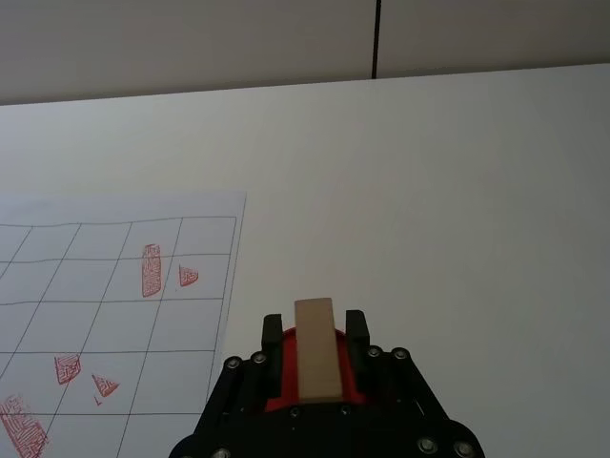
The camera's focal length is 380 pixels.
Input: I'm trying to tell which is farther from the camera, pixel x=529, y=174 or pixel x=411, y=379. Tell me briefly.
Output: Checking pixel x=529, y=174 against pixel x=411, y=379, the farther from the camera turns out to be pixel x=529, y=174.
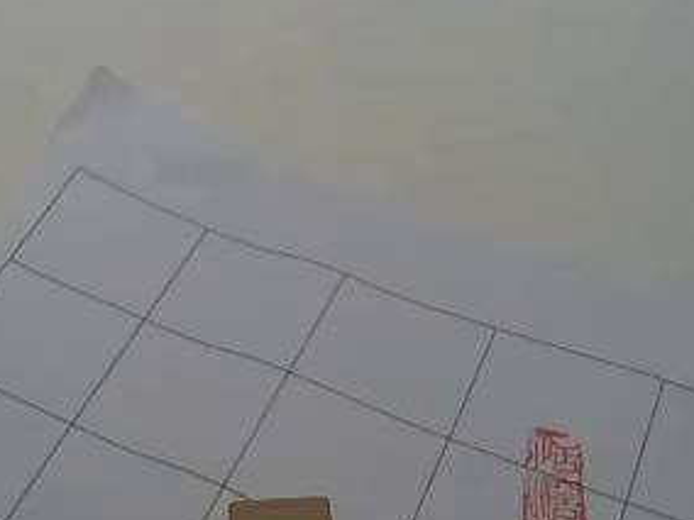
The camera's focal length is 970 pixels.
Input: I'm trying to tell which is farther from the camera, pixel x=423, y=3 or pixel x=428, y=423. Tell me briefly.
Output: Checking pixel x=423, y=3 against pixel x=428, y=423, the farther from the camera turns out to be pixel x=423, y=3.
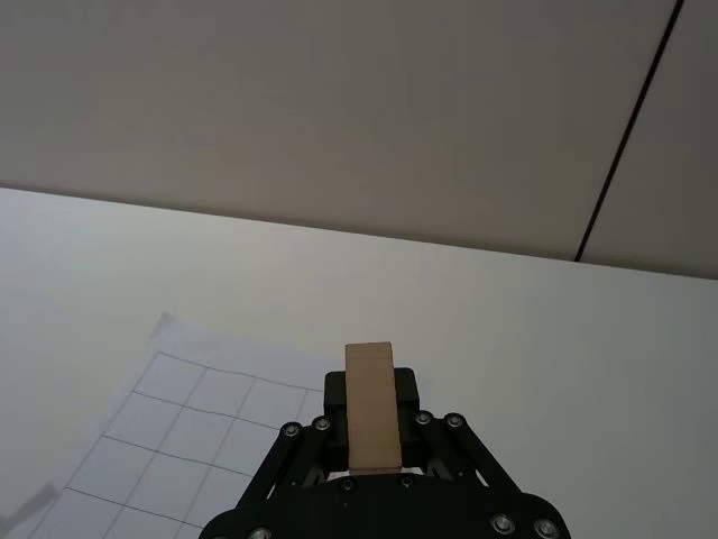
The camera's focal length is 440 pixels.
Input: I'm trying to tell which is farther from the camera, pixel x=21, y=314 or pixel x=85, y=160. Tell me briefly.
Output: Checking pixel x=21, y=314 against pixel x=85, y=160, the farther from the camera turns out to be pixel x=85, y=160.
